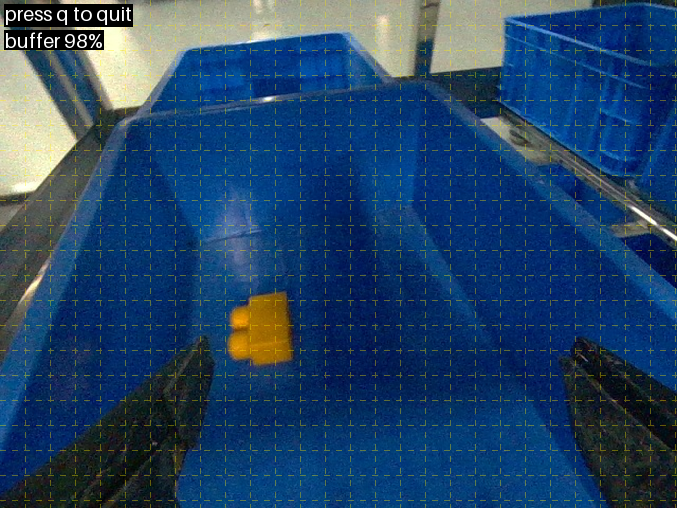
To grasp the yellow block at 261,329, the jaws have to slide left.
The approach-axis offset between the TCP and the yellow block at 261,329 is 24.1cm.
